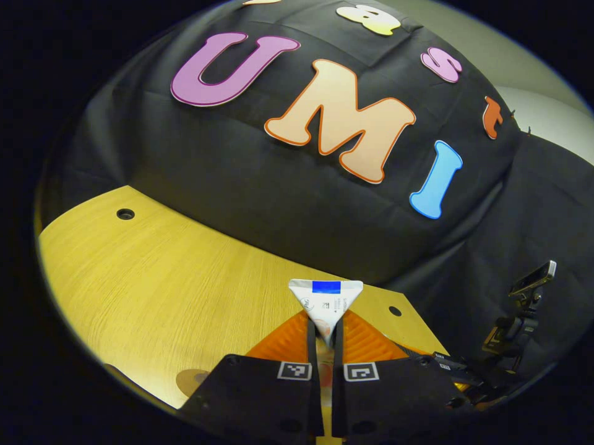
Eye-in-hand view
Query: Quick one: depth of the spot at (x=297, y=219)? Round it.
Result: about 54 cm
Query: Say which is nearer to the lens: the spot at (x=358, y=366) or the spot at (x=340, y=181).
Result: the spot at (x=358, y=366)
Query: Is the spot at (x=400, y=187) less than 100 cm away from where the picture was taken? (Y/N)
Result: Y
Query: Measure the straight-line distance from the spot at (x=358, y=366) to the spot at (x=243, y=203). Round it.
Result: about 50 cm
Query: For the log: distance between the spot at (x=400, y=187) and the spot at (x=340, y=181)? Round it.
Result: about 19 cm
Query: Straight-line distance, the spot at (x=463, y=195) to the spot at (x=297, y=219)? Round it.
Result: about 64 cm
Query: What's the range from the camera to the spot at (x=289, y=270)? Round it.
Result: about 53 cm
